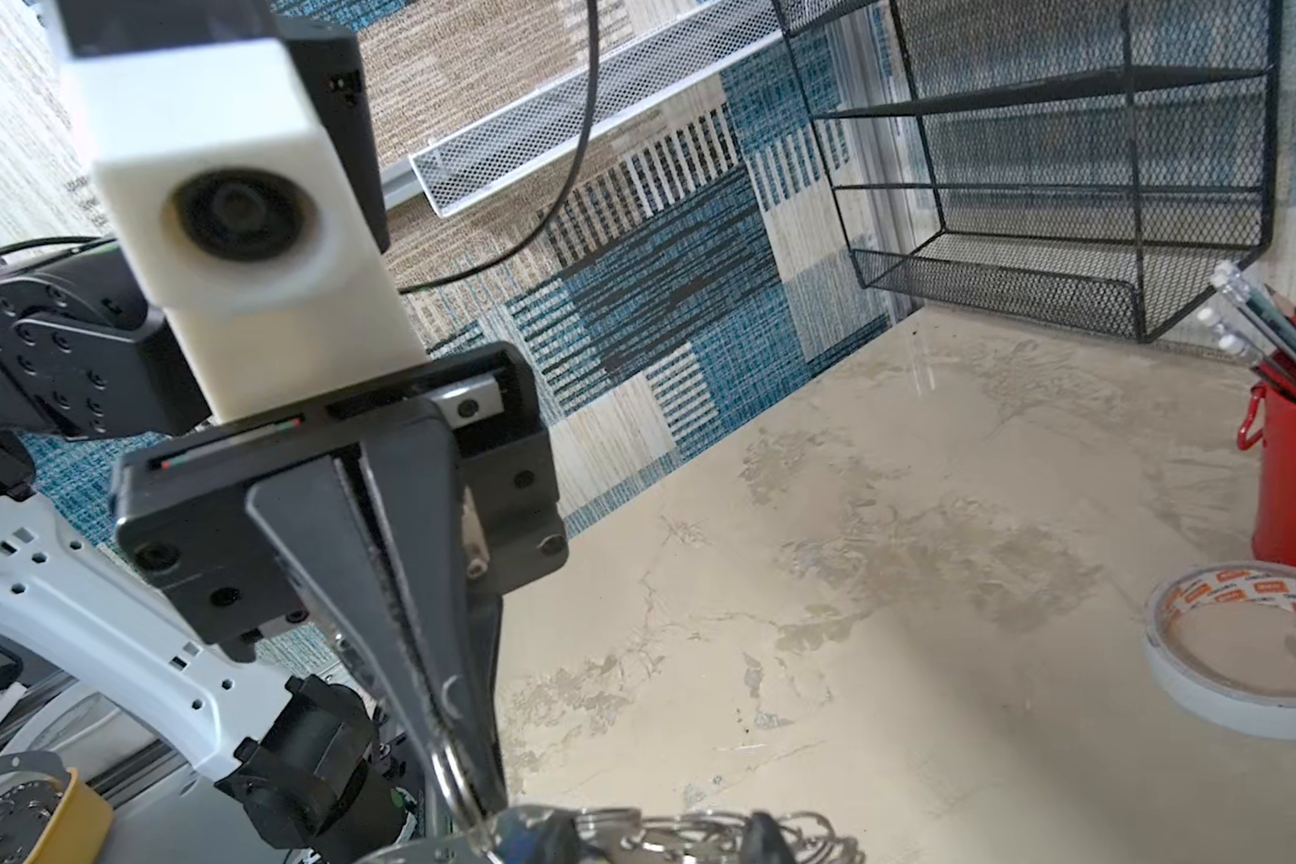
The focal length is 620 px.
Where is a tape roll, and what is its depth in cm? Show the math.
Pixel: (1230, 583)
Edges: (1252, 735), (1280, 564)
Span in the image = sqrt((1280 - 1252)^2 + (735 - 564)^2) = 173 px
True span ≈ 9.4 cm
Distance from the camera = focal length * true span / span in the image = 620 * 9.4 / 173 = 33.7 cm
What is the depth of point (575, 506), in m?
0.801
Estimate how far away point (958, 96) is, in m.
0.528
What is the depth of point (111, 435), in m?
0.223
